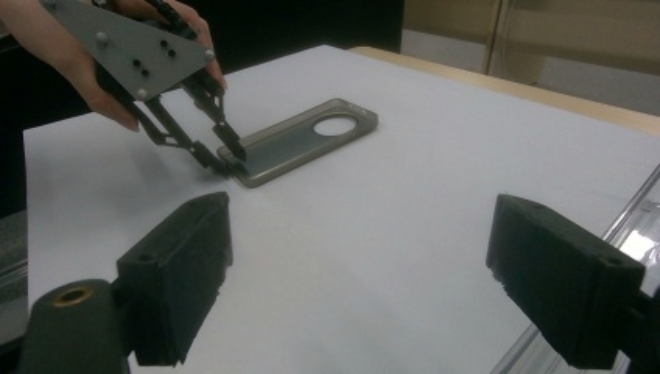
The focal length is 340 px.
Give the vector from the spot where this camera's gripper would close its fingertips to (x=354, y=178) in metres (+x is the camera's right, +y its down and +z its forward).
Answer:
(0.013, -0.015, 0.196)

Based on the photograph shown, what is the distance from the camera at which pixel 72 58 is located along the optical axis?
240mm

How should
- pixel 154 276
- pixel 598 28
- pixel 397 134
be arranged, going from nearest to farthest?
pixel 154 276 → pixel 397 134 → pixel 598 28

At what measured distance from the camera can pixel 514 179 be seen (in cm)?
28.8

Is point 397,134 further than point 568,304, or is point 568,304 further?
point 397,134

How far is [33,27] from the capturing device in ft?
0.784

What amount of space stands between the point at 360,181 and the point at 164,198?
0.583 feet

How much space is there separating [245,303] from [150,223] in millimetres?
124

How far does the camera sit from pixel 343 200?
0.285m

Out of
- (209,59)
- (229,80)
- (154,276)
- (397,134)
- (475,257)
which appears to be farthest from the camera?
(229,80)

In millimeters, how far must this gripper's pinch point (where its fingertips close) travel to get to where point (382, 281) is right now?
120

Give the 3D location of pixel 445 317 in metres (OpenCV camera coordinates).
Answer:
(0.067, 0.074, 0.193)

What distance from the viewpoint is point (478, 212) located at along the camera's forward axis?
0.259 m

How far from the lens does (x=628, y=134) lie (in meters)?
0.327

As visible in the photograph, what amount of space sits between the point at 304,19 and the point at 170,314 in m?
1.391

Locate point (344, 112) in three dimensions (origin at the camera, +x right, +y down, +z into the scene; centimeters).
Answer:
(1.8, -9.0, 41.0)

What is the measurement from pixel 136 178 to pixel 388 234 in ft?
0.832

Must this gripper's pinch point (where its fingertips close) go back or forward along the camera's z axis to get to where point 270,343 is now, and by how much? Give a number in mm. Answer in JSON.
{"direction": "forward", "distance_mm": 76}

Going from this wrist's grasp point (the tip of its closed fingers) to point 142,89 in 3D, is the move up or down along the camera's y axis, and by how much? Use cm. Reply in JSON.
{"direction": "up", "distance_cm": 7.6}

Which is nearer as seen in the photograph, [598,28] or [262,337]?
[262,337]

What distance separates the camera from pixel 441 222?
0.255m

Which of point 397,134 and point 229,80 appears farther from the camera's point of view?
point 229,80

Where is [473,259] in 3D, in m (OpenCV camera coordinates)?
(0.096, 0.048, 0.225)

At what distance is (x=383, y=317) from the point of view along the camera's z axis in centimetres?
19.7

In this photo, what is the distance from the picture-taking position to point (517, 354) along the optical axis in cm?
17.3

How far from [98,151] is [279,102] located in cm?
22.3

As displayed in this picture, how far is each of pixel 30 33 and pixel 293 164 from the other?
21.8cm
